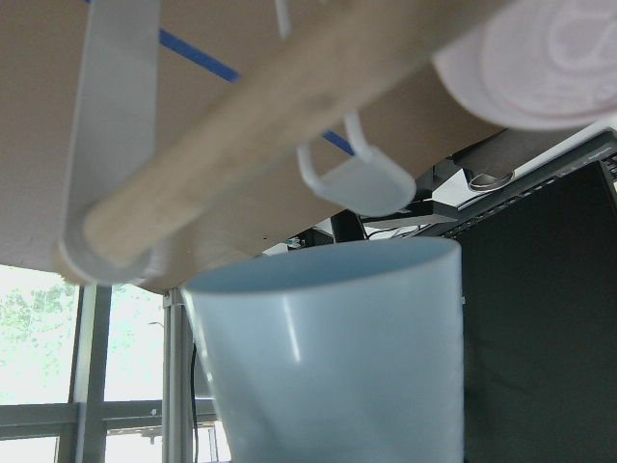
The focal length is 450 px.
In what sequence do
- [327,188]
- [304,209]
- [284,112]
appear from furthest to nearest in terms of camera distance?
[304,209] → [327,188] → [284,112]

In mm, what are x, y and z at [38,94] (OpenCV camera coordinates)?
(-171, -86, 280)

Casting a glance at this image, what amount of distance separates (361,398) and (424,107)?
10.89 inches

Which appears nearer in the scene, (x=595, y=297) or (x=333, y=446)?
(x=333, y=446)

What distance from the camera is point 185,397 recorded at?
583 mm

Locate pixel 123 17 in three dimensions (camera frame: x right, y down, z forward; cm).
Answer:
(-5.2, -6.0, 12.5)

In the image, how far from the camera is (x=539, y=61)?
7.6cm

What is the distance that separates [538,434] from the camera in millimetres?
376

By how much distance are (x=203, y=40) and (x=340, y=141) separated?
139 millimetres

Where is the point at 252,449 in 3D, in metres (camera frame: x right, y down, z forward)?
(-0.014, 0.055, 0.111)

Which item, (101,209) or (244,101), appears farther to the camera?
(101,209)

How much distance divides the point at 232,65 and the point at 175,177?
0.228 m

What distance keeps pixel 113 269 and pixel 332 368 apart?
52mm

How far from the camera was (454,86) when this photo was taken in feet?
0.275

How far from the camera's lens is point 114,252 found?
8.9 centimetres

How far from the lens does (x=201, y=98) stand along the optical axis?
0.987 feet

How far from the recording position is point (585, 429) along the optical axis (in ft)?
1.119

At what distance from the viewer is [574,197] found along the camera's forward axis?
0.390 meters

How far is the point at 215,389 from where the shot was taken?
0.118 m

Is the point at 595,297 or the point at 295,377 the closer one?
the point at 295,377

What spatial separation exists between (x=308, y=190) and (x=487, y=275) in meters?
0.205

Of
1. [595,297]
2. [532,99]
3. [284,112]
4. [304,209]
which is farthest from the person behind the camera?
[304,209]

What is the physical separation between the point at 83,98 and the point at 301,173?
0.297 meters
